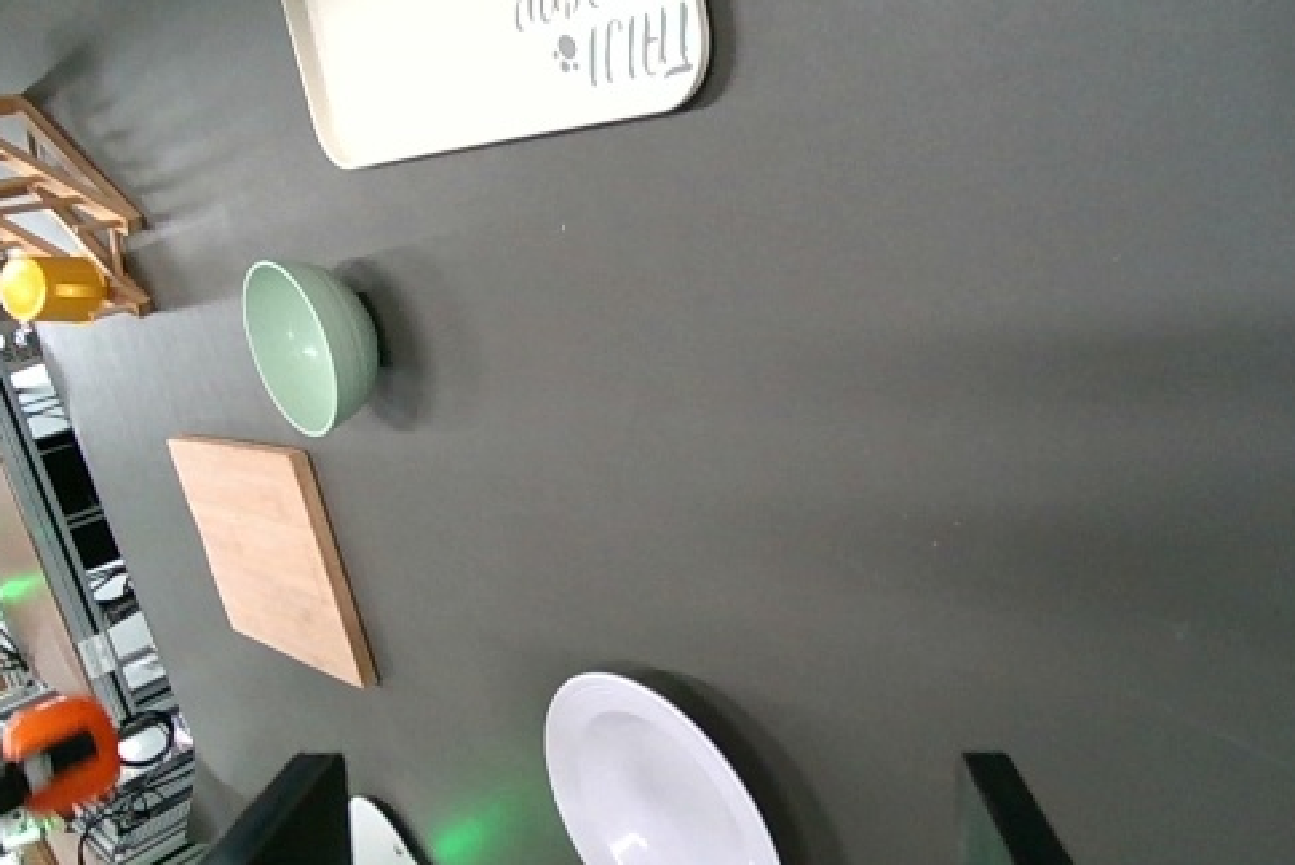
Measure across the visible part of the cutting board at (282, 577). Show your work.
Real size ≈ 24.4 cm
Edge pixels: (235, 443), (313, 665)
Apparent size = √((313 − 235)² + (665 − 443)²) = 235 px
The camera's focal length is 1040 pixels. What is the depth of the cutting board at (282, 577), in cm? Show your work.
Depth = focal length × real size ÷ apparent size = 1040 × 24.4 ÷ 235 = 108.0 cm
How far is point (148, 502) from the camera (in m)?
1.348
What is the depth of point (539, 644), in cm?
76.2
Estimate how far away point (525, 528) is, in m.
0.723
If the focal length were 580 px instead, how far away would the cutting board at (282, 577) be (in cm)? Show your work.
Depth = focal length × real size ÷ apparent size = 580 × 24.4 ÷ 235 = 60.2 cm
